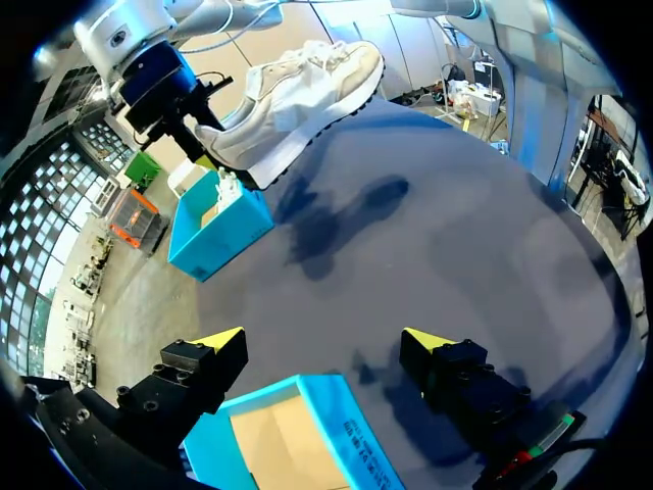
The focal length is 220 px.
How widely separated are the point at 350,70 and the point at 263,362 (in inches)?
20.49

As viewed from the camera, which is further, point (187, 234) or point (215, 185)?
point (215, 185)

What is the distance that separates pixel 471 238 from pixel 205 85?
1.584 ft

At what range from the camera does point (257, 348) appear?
0.412 metres

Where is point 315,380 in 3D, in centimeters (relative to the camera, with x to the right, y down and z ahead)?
(-1.1, 16.5, 23.9)

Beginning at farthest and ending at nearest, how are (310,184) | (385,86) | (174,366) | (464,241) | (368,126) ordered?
(385,86)
(368,126)
(310,184)
(464,241)
(174,366)

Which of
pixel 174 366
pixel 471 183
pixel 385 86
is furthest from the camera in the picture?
pixel 385 86

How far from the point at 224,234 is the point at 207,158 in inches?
12.57

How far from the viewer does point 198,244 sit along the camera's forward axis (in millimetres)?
499

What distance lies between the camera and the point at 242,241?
563 mm

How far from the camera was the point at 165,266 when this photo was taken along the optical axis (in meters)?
2.448

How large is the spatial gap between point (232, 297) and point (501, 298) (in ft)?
1.954

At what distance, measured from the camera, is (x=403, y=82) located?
73.66 inches

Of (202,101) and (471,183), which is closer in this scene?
(202,101)

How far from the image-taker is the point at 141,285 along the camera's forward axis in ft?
8.641

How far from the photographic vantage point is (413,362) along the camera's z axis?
0.283ft

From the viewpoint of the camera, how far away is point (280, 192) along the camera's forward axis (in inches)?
25.85

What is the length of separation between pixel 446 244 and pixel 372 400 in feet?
1.010

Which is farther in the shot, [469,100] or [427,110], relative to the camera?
[427,110]

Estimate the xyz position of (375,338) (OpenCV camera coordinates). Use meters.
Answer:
(0.087, 0.149, 0.336)

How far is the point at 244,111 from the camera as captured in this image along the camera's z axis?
0.209m

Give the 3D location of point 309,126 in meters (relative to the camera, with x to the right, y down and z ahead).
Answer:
(-0.018, -0.153, 0.234)

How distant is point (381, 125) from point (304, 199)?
39.7 cm
